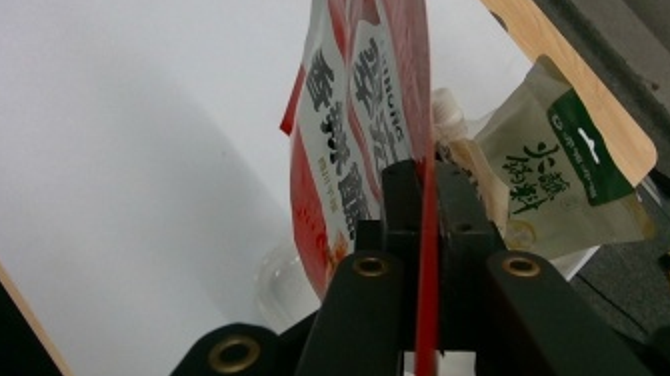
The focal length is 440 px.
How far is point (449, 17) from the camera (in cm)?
47.1
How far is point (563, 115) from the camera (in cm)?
28.7
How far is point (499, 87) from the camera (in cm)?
45.9
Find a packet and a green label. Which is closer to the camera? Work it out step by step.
Packet: at (575, 205), depth ≈ 31.0 cm
Green label: at (581, 139), depth ≈ 27.8 cm
Depths: 27.8 < 31.0
Answer: green label
